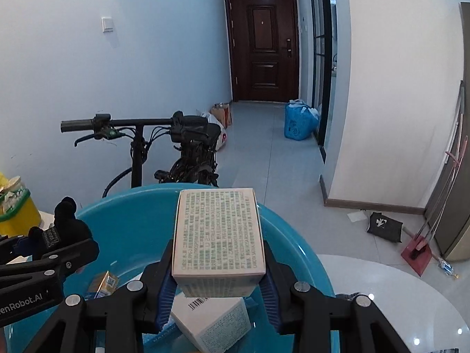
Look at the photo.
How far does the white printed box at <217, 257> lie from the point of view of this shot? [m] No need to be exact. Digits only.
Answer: 0.09
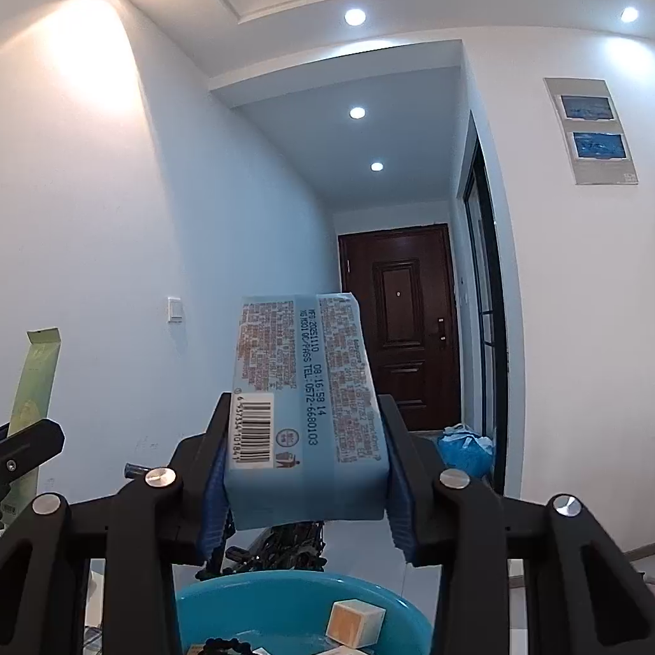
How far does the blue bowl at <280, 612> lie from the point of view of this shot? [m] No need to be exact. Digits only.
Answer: 0.40
